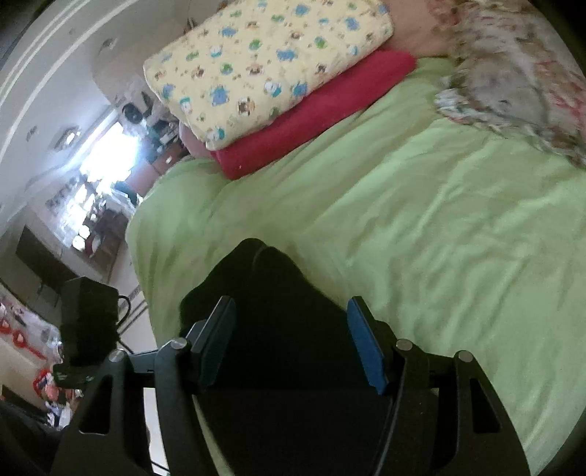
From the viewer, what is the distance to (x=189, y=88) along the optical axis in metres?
0.290

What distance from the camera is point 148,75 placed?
11.38 inches

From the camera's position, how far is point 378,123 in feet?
0.953

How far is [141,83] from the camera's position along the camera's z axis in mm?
1649

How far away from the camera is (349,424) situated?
0.100 metres

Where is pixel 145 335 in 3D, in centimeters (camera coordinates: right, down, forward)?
(-128.4, 83.4, 156.1)

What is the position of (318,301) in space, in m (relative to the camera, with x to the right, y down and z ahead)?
(0.020, 0.042, 0.153)

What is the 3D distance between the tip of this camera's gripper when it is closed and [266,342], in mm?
42

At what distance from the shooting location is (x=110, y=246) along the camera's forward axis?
3065 millimetres

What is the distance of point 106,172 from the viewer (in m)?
2.817

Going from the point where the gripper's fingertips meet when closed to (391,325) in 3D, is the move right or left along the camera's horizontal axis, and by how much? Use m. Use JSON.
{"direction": "right", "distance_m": 0.072}

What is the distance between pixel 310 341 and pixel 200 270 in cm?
19.9

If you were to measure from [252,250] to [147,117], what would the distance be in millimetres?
2732

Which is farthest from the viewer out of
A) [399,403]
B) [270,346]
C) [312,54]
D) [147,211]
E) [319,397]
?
[147,211]

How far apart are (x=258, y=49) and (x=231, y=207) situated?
0.974ft

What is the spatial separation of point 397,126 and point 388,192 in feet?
0.451

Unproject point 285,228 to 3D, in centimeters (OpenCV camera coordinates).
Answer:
(-0.6, -1.5, 25.2)

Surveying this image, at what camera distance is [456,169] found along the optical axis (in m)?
0.182

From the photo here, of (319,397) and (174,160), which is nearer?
(319,397)

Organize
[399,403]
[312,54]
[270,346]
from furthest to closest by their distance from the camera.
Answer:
[312,54]
[270,346]
[399,403]

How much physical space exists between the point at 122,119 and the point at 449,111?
9.733ft

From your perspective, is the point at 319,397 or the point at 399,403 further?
the point at 319,397

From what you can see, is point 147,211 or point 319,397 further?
point 147,211

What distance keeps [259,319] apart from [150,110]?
2787 mm

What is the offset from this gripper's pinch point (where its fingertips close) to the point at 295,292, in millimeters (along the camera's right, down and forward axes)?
(2, 0, 32)

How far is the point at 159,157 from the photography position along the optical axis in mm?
1991

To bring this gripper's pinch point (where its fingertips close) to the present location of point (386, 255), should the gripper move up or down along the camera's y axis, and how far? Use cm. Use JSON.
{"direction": "up", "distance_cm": 2.5}
